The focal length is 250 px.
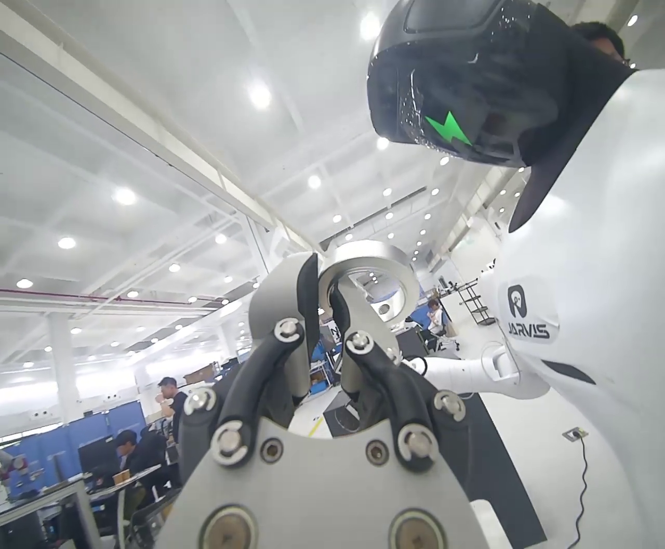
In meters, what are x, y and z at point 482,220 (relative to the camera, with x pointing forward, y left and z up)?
(7.925, -5.124, 1.884)

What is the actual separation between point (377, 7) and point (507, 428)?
16.527ft

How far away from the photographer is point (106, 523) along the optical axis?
219.9 cm

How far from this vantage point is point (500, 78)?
21.9 cm

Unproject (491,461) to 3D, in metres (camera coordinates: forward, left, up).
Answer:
(1.067, -0.761, -0.834)

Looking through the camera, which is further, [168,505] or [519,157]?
[168,505]

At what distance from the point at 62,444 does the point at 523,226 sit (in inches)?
303.49

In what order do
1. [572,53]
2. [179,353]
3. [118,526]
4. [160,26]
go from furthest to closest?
[179,353], [160,26], [118,526], [572,53]

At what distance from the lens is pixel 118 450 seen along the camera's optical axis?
2375 millimetres

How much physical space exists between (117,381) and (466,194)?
12748 mm

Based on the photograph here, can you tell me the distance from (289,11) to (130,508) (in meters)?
5.842

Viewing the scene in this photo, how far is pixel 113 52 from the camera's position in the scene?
2548 millimetres

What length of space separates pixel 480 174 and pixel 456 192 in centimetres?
82.8

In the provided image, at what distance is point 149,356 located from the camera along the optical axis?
7.525 m

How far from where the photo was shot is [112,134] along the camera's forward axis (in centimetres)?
326.2

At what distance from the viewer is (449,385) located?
24.33 inches

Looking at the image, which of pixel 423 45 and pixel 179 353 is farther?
pixel 179 353

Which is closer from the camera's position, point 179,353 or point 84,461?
point 84,461

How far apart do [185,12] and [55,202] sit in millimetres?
3638

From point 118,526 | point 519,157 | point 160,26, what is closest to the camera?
point 519,157

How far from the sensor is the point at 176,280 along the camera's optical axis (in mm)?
7321

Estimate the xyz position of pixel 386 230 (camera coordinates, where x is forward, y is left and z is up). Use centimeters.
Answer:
(901.9, -224.3, 172.6)

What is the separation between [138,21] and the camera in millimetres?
2394
